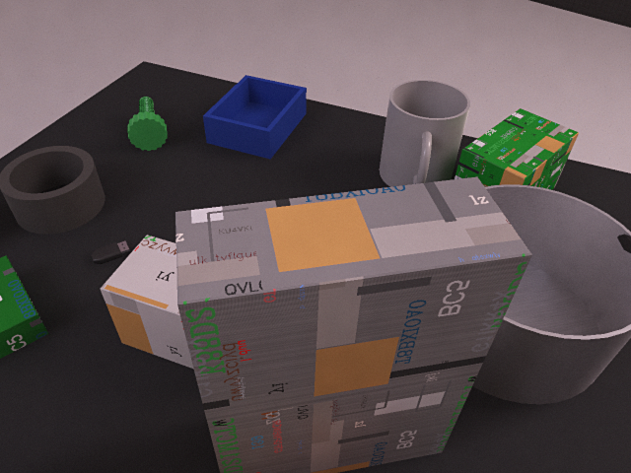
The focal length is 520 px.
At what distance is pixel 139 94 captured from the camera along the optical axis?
773 millimetres

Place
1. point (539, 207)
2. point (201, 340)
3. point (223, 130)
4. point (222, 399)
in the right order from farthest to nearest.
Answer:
point (223, 130)
point (539, 207)
point (222, 399)
point (201, 340)

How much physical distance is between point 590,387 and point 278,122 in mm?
441

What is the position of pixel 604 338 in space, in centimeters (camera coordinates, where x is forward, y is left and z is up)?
(36.2, -19.9, -7.0)

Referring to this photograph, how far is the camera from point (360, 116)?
740 mm

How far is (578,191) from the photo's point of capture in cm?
62.9

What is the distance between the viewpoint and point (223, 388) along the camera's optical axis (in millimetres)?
271

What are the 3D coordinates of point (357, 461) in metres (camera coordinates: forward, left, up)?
(0.375, -0.030, -0.162)

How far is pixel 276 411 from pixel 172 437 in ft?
0.468

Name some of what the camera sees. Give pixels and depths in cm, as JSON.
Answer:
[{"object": "mug", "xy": [422, 132], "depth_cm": 55.8}]

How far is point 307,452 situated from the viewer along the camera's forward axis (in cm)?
34.7

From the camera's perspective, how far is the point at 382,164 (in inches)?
24.80

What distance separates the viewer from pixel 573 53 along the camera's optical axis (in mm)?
2344

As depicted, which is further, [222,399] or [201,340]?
[222,399]

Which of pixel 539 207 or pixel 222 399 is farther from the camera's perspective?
pixel 539 207

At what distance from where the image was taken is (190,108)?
0.746 m

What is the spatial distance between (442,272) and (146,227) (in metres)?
0.408

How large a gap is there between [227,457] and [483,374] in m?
0.214
